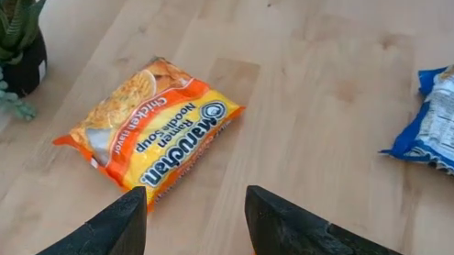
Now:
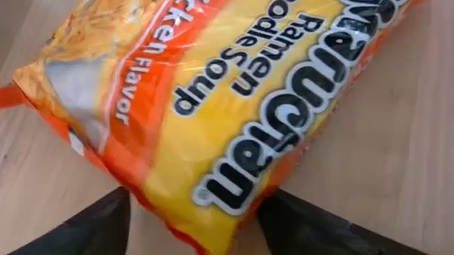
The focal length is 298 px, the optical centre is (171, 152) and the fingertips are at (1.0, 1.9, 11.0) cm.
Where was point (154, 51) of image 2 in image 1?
[131, 128]
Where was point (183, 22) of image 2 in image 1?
[143, 118]
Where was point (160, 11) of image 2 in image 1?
[134, 112]
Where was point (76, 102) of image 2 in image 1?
[98, 145]
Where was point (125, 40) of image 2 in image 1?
[119, 122]
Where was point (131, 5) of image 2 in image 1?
[122, 107]
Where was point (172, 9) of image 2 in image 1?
[139, 112]
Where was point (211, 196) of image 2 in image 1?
[146, 180]
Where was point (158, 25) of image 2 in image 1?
[133, 117]
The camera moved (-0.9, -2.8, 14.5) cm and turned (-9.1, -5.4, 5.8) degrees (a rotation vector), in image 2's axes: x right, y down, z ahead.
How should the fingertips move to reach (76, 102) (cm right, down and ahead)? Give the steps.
Same point in image 1: (98, 145)
Lens distortion: small
Without the rotation = (98, 145) rotated by (9.1, 5.4, -5.8) degrees = (124, 104)
Shift in x = 124 − 76 = 48 px
Pixels from centre = 124 − 171 = -47 px
Depth = (focal length × move right − pixels from centre × move ahead) ÷ shift = (298 × (-0.9) − (-47) × 14.5) ÷ 48 = (-268.2 − (-681.5)) ÷ 48 = 413.3 ÷ 48 = 8.6 cm
Right of the camera = (x − centre x) × depth ÷ focal length = (76 − 171) × 8.6 ÷ 298 = -2.7 cm
Down from the camera = (y − centre y) × depth ÷ focal length = (102 − 152) × 8.6 ÷ 298 = -1.4 cm
Offset = (right, down, depth) − fingertips = (-2.7, -1.4, 8.6) − (1.0, 1.9, 11.0) = (-3.7, -3.3, -2.4) cm
If I closed now, would that point be between the fingertips? no
